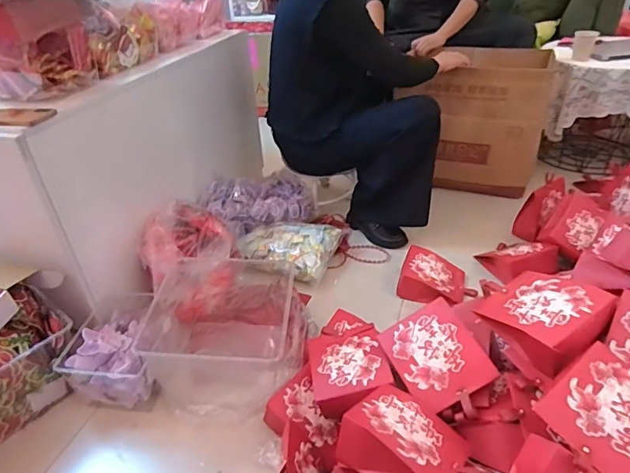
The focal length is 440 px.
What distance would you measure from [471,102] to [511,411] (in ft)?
3.762

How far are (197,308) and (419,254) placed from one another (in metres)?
0.636

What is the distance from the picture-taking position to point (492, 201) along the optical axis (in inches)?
65.69

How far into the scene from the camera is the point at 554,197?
142.2cm

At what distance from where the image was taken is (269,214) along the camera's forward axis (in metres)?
1.450

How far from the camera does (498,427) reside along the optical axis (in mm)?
752

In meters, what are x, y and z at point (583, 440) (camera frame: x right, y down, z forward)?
(0.353, 0.269, 0.607)

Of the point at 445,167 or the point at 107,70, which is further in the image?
the point at 445,167

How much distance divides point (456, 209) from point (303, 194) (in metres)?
0.598

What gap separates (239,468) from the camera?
862mm

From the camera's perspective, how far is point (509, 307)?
827 mm

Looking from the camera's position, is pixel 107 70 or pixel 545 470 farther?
pixel 107 70

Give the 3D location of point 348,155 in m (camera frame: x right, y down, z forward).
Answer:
(0.100, -0.245, 1.345)

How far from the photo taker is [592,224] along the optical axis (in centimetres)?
126.7

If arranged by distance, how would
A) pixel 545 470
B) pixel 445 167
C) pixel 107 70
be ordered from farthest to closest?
pixel 445 167
pixel 107 70
pixel 545 470

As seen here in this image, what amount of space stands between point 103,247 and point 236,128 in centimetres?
65.3

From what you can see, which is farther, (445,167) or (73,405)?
(445,167)

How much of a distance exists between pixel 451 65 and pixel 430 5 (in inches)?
24.19

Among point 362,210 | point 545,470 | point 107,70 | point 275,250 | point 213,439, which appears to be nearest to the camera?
point 545,470

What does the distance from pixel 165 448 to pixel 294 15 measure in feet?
3.911

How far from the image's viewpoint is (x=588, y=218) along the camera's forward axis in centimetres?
127.7

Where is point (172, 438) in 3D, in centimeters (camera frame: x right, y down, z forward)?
(-30.5, 43.3, 92.6)

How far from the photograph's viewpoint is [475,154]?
1614 millimetres
